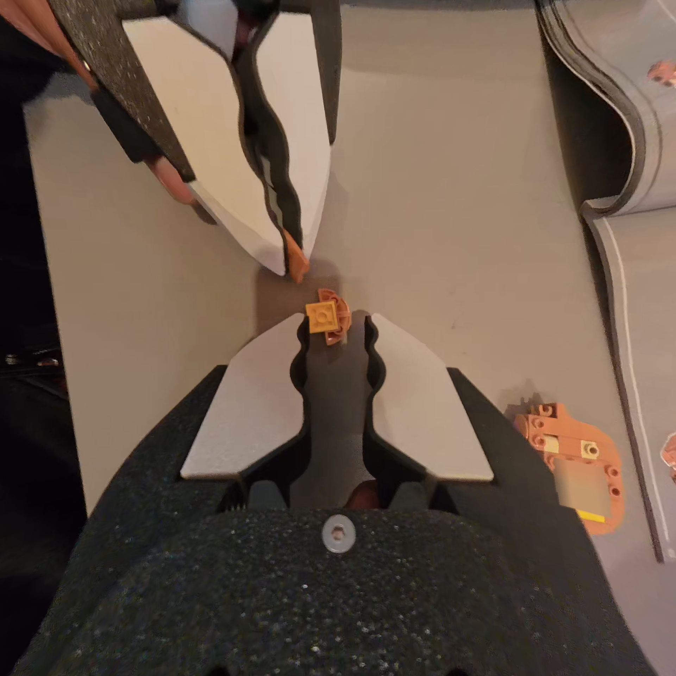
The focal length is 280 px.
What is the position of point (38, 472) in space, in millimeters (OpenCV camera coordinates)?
(-164, 74, 155)

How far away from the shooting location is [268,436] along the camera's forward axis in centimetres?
7.1

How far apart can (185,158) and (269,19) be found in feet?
0.184

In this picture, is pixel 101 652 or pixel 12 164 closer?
pixel 101 652

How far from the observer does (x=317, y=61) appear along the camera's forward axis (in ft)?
0.365

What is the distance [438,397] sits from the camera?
8.3cm

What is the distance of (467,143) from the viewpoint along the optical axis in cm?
16.6

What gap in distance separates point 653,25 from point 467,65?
96 millimetres

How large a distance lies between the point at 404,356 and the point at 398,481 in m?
0.042

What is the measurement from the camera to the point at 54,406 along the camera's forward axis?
168 millimetres

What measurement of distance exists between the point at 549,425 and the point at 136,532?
16.6 centimetres

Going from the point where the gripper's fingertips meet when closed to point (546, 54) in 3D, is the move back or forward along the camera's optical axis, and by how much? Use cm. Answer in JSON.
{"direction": "forward", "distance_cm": 2.3}

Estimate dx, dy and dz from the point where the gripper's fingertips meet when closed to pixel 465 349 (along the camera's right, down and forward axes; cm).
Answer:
(7.2, 1.6, 1.6)

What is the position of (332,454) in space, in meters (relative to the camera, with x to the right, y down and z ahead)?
(-0.003, 0.065, 0.159)

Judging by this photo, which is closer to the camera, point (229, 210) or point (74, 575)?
point (74, 575)

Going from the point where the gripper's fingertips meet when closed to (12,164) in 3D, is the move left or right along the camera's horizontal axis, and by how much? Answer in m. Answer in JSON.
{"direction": "left", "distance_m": 0.197}

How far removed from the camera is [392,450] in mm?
68

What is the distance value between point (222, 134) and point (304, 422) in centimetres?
10.6

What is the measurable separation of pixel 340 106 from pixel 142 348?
18.5 centimetres

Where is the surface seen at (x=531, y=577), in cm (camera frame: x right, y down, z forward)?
(3.1, 3.8, 4.5)

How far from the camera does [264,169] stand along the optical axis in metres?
0.163

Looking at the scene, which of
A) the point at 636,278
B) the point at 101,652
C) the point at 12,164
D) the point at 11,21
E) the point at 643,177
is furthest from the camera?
the point at 12,164

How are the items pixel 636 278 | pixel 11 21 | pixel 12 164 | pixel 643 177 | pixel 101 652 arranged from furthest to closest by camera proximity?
pixel 12 164 > pixel 636 278 > pixel 643 177 > pixel 11 21 > pixel 101 652

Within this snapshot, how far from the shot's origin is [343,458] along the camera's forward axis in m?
0.158

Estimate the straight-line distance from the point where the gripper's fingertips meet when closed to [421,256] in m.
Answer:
0.064

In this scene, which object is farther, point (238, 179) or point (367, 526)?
point (238, 179)

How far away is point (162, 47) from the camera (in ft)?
0.283
